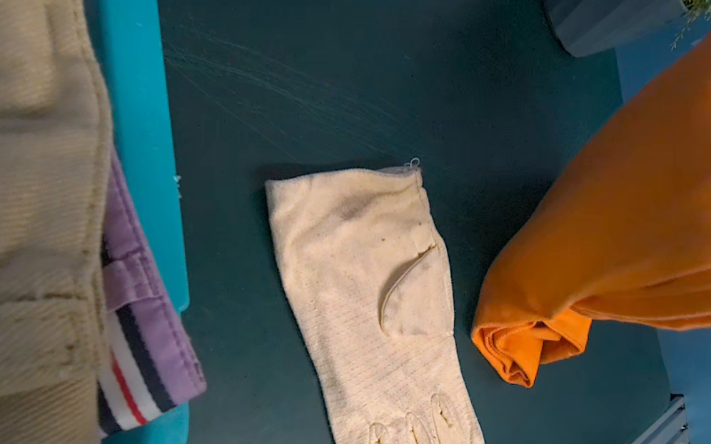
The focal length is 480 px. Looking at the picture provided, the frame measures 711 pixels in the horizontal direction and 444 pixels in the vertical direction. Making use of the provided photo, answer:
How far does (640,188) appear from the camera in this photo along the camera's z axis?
0.906 feet

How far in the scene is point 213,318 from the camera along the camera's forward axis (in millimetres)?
262

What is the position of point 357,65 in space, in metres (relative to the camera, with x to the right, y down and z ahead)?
(0.004, -0.099, 0.357)

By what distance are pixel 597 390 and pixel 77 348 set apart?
0.541m

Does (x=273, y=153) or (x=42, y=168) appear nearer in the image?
(x=42, y=168)

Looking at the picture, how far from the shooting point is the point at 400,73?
383 mm

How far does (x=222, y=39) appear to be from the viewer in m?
0.296

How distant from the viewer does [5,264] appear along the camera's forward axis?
0.354ft

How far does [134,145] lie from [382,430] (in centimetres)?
22.7

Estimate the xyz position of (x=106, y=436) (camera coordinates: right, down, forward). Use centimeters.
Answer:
(-6.7, 5.5, 12.9)

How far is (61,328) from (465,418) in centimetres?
32.1

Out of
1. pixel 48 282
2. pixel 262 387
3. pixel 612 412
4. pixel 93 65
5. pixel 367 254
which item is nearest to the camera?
pixel 48 282

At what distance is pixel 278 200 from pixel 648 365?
0.566 meters

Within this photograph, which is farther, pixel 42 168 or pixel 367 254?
pixel 367 254

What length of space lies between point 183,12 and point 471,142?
0.242m

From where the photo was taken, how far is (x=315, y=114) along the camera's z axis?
0.326 meters

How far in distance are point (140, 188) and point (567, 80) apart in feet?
1.702

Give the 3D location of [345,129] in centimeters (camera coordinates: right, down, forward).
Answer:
(-0.5, -5.6, 34.0)

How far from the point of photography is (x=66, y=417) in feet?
0.351

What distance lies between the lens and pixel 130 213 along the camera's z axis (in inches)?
5.61

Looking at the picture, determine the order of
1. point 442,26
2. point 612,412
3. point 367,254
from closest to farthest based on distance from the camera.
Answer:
1. point 367,254
2. point 442,26
3. point 612,412

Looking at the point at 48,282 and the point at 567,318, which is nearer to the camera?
the point at 48,282

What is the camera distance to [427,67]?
1.325 ft
